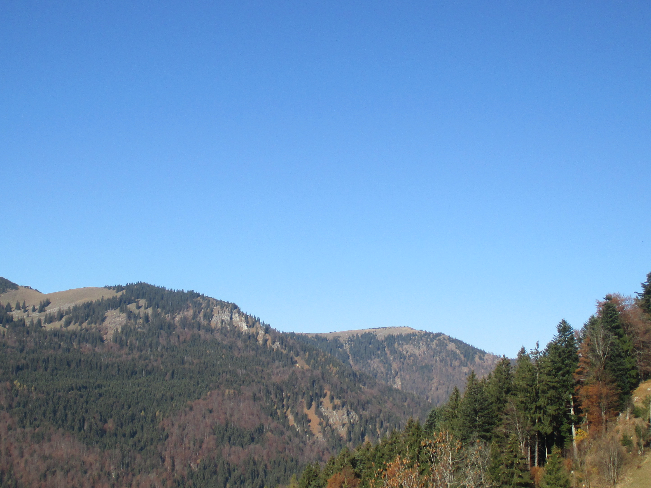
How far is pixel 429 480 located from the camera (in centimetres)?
4112

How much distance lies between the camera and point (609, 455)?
6771 cm

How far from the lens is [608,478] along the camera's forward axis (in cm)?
6670

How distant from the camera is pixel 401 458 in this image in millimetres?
60291

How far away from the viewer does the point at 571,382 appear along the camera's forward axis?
3230 inches

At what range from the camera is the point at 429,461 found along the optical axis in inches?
2784

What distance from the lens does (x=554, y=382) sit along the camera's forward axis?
259 ft

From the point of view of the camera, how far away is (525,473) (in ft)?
224

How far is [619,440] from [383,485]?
43.6 metres

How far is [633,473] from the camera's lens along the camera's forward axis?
67.5 metres

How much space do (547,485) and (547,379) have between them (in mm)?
17006

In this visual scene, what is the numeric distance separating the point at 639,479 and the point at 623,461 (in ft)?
11.8

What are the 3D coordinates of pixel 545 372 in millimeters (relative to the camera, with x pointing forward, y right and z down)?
(81262, 26164, 15494)

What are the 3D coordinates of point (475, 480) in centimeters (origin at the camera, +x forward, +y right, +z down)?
(4515, 997, 1588)

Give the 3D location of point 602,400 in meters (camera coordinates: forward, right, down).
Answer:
(79.79, 32.19, 18.35)
